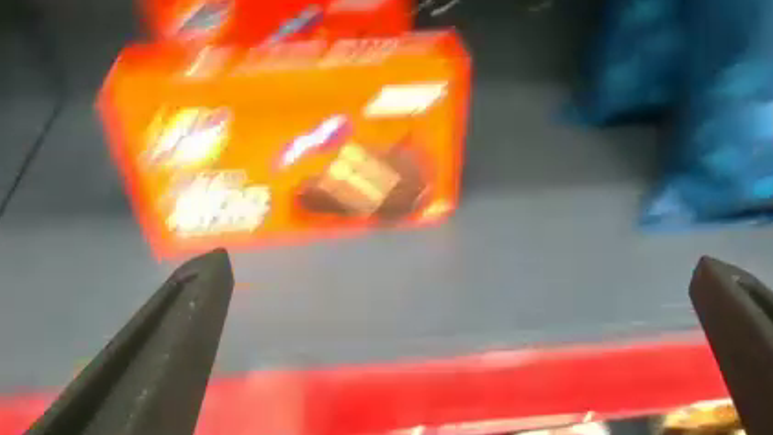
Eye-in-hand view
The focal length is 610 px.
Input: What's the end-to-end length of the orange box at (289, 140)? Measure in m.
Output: approx. 0.192 m
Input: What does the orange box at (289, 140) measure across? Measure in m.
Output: approx. 0.110 m
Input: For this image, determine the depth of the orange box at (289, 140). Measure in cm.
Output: approx. 33.8 cm
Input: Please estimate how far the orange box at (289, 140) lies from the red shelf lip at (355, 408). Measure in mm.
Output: approx. 152 mm
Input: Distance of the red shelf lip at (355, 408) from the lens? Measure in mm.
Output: approx. 312 mm
